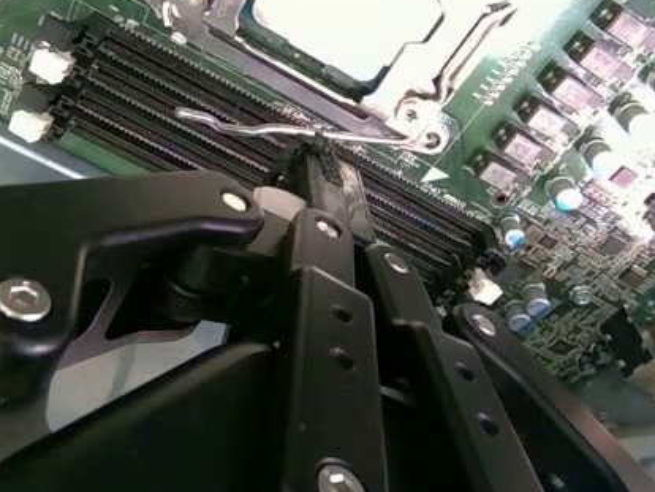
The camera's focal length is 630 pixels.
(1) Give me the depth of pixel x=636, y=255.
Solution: 22.2 cm
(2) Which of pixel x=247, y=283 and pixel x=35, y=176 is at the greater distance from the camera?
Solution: pixel x=35, y=176
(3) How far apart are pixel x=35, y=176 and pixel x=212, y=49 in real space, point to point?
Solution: 6.7 cm
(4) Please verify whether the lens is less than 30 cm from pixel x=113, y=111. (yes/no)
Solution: yes
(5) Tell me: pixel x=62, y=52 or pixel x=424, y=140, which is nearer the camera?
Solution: pixel x=62, y=52
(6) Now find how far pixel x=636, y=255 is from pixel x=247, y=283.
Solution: 16.1 cm
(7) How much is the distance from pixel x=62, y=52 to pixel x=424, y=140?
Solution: 10.8 cm
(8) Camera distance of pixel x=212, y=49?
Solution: 17.3 cm
